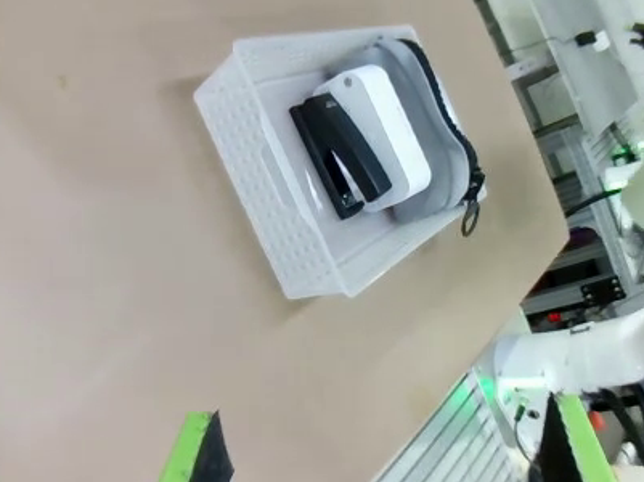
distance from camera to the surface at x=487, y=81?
About 90.8 centimetres
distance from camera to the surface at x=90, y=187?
About 38.8 centimetres
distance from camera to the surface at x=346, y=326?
About 53.3 centimetres
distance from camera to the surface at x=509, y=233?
About 82.0 centimetres
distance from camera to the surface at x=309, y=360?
About 48.9 centimetres
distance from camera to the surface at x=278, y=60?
About 49.2 centimetres
